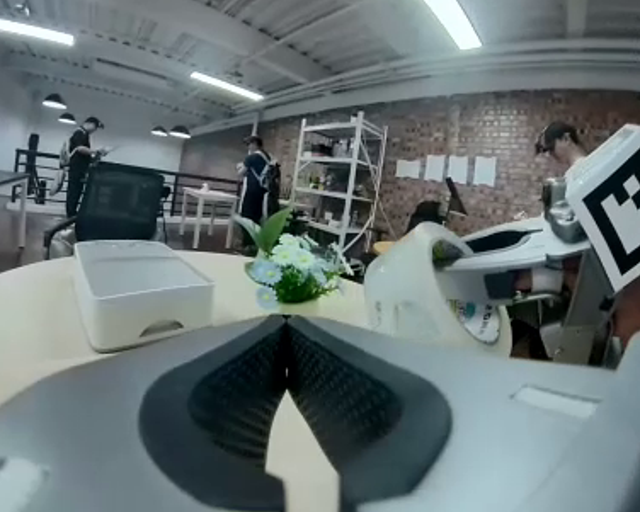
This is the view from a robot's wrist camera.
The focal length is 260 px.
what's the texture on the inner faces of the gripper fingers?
They have a dark, bumpy grid-like texture.

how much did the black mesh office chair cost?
Can't tell, a photo doesn't show what the chair cost.

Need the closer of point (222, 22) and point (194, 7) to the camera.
point (194, 7)

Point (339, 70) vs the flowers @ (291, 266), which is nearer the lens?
the flowers @ (291, 266)

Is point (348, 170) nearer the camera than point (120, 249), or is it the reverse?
point (120, 249)

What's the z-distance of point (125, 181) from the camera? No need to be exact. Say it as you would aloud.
one hundred nineteen centimetres

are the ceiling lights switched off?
No, they're lit.

